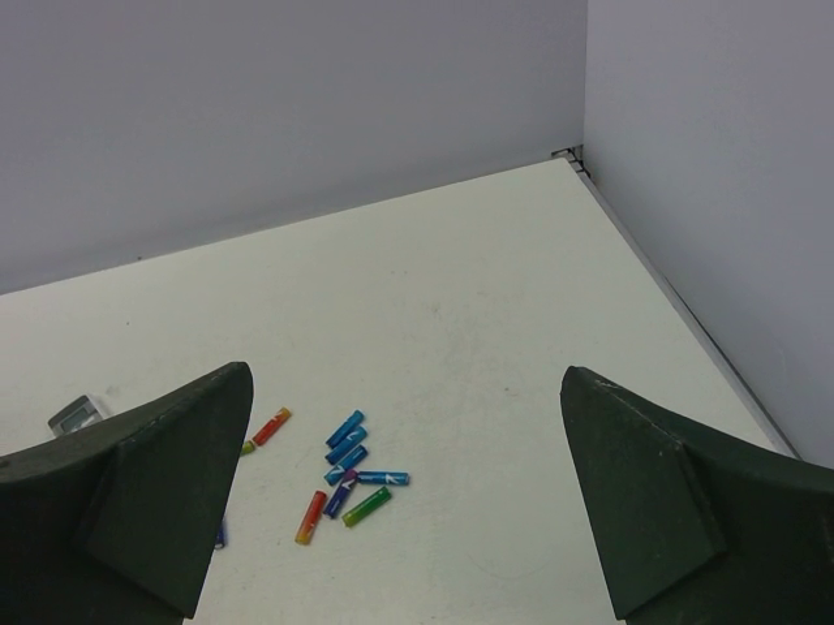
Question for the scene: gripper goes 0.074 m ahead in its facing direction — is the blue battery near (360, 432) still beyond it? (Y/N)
Y
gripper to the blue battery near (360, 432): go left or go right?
Left
